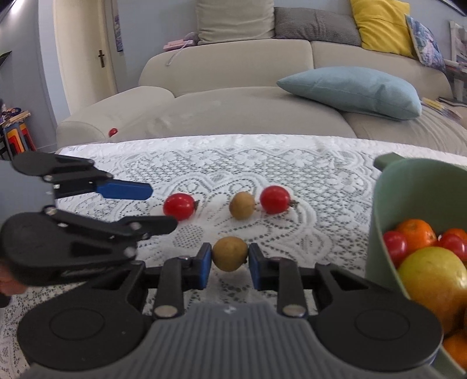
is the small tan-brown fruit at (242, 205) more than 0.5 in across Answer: yep
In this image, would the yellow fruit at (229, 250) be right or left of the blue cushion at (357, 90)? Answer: left
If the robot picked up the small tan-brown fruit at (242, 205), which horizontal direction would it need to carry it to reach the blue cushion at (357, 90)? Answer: right
